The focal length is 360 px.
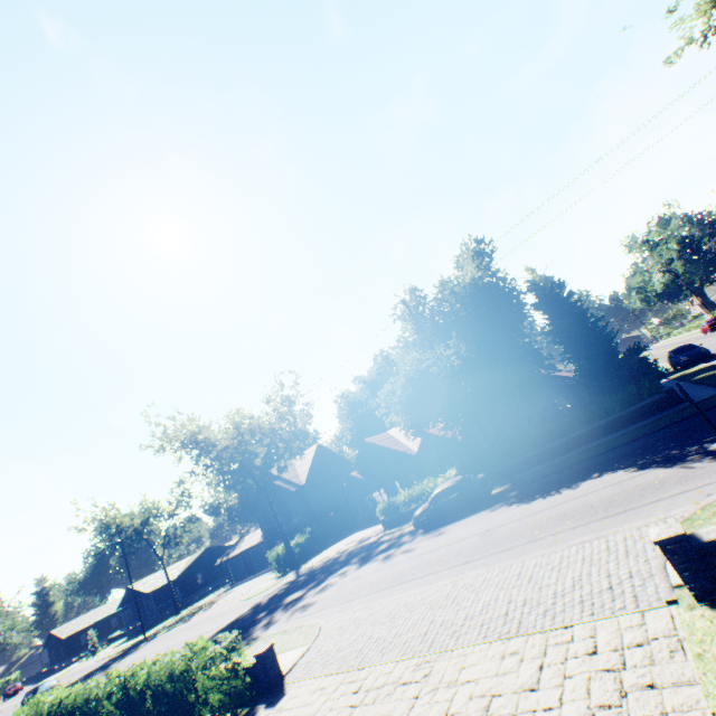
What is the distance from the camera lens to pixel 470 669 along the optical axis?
6.40 m

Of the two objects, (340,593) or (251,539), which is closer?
(340,593)

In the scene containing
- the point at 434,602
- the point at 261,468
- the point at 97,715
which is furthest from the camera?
the point at 261,468

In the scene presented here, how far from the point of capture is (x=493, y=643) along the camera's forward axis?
6770 mm

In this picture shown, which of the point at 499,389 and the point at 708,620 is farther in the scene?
the point at 499,389

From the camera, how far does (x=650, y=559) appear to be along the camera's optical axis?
6.68 meters

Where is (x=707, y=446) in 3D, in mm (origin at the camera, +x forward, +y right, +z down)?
(10648, 10399, 2645)

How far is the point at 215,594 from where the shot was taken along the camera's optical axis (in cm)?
4931

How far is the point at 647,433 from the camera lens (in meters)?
15.3

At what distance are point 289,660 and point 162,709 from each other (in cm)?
574

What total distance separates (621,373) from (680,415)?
4.77m

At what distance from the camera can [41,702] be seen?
16531 mm

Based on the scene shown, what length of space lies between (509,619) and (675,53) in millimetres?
32221

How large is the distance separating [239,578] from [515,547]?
168 feet

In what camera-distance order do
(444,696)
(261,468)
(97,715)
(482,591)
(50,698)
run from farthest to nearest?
(261,468)
(50,698)
(97,715)
(482,591)
(444,696)

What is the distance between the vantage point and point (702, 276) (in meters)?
68.1

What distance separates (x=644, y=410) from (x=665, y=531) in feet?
52.6

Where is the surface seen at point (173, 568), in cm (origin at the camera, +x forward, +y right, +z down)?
(5984, -3076, 3525)

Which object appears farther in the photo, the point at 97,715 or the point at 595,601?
the point at 97,715

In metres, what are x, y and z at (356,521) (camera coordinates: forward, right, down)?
(41.88, -0.20, 19.17)

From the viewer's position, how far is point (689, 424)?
541 inches

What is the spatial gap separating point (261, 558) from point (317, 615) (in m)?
38.8

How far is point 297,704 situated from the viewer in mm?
8383
